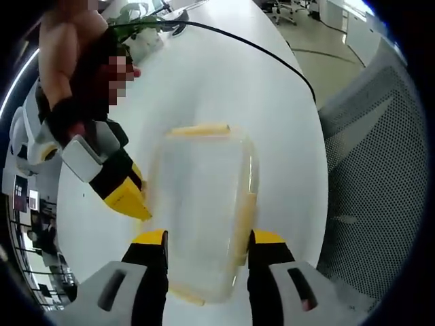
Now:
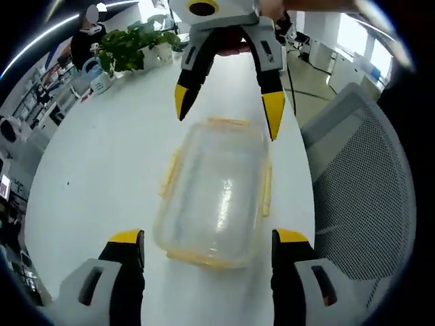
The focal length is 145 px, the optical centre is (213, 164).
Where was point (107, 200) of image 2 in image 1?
[114, 212]
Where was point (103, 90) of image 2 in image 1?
hidden
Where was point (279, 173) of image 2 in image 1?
[284, 181]
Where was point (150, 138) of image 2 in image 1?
[141, 143]
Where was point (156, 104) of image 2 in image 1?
[145, 100]
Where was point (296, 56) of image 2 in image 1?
[306, 14]
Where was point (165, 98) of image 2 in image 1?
[153, 90]
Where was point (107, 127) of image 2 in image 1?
hidden
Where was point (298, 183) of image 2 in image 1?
[309, 194]
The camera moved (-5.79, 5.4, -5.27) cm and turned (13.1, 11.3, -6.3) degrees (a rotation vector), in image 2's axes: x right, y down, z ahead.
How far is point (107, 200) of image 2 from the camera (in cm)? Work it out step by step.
In image 1: (114, 212)
Lens distortion: too large to triangulate
Estimated depth ≈ 22.5 cm
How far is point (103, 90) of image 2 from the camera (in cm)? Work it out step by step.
In image 1: hidden, so can't triangulate
Estimated depth ≈ 50.0 cm
